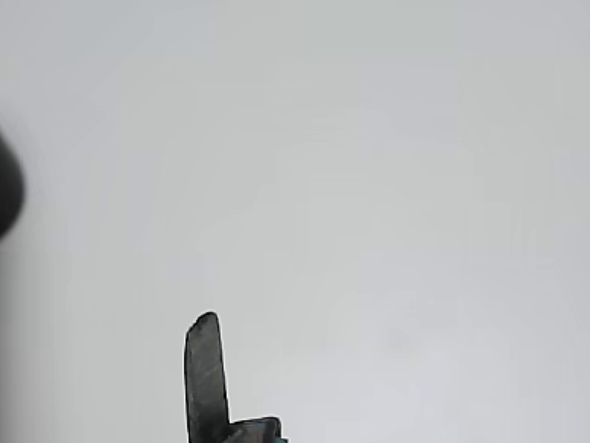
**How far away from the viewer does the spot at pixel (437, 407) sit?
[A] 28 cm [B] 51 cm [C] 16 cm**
A

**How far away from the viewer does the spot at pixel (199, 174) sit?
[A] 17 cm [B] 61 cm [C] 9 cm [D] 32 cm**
D

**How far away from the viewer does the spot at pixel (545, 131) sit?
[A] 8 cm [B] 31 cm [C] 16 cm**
B

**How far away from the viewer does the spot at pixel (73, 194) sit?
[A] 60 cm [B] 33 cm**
B

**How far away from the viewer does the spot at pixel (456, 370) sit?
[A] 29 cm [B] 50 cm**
A

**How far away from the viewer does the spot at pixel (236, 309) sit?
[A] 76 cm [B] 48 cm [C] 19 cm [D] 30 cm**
D

